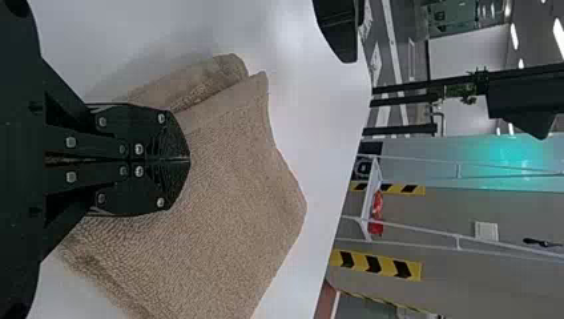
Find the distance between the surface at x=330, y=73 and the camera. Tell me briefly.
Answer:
I'd say 19.6 inches.
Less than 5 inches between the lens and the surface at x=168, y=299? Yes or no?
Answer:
no
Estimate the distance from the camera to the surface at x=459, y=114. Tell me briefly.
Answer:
332.9 inches, roughly.
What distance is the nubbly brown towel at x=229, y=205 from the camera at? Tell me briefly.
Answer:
The depth is 9.8 inches.
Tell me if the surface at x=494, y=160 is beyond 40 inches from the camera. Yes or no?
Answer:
yes
